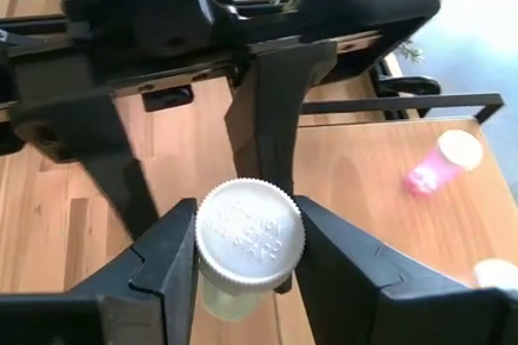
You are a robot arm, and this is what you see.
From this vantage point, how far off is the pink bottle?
9.9 inches
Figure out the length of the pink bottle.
2.5 inches
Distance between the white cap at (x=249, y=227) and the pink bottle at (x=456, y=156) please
8.7 inches
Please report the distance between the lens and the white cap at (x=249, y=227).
3.5 inches
